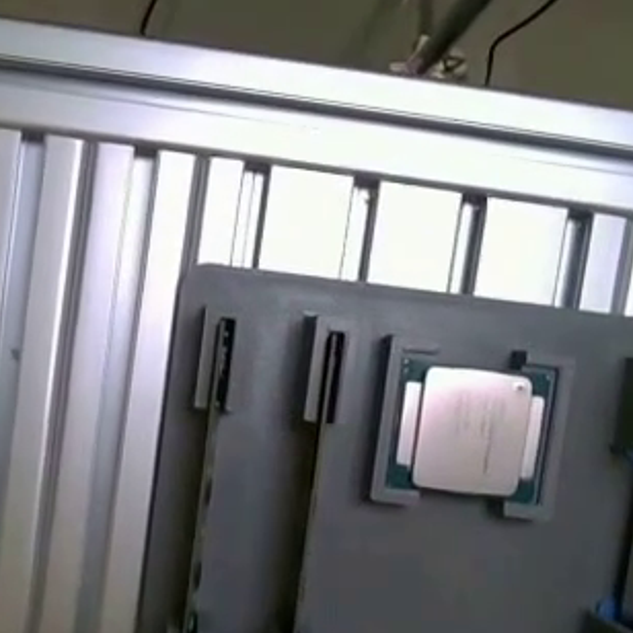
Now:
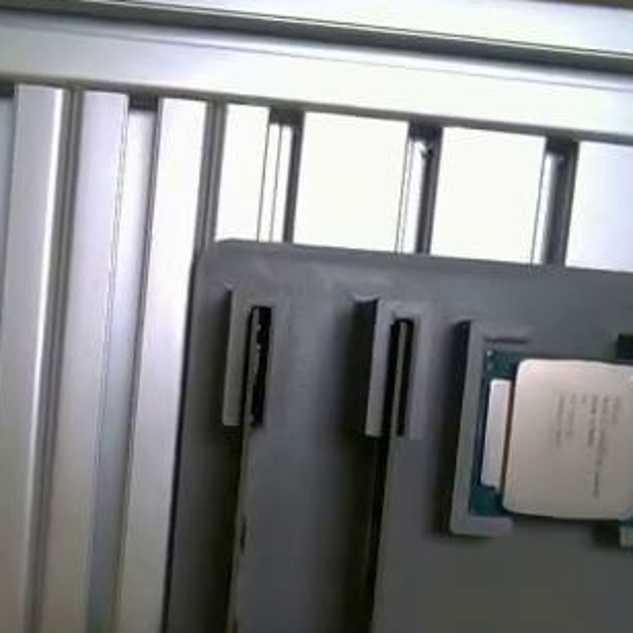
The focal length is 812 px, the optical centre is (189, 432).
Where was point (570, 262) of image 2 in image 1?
[476, 290]
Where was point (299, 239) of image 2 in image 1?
[263, 265]
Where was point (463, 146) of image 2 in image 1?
[396, 197]
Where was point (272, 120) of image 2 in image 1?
[246, 170]
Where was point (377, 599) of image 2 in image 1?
[312, 550]
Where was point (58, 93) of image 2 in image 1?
[78, 143]
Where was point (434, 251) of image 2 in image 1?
[369, 279]
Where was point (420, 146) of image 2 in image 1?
[364, 195]
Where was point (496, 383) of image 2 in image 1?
[410, 384]
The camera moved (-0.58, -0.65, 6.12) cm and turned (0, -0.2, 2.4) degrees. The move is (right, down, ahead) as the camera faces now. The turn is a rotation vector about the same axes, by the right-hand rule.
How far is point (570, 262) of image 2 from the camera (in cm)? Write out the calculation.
In image 1: (476, 290)
Lens distortion: small
Corrected for the turn = (476, 290) rotated by (0, 0.2, -2.4) degrees = (473, 278)
Parallax in x = 473 − 570 = -97 px
Pixels from centre = 473 − 189 = 284 px
Depth = (focal length × move right − pixels from centre × move ahead) ÷ parallax = (812 × (-0.58) − 284 × 6.12) ÷ (-97) = (-470.96 − 1738.08) ÷ (-97) = -2209.04 ÷ (-97) = 22.8 cm
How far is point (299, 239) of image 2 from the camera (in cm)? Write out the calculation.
In image 1: (263, 265)
Lens distortion: small
Corrected for the turn = (263, 265) rotated by (0, 0.2, -2.4) degrees = (259, 262)
Parallax in x = 259 − 299 = -40 px
Pixels from centre = 259 − 189 = 70 px
Depth = (focal length × move right − pixels from centre × move ahead) ÷ parallax = (812 × (-0.58) − 70 × 6.12) ÷ (-40) = (-470.96 − 428.4) ÷ (-40) = -899.36 ÷ (-40) = 22.5 cm
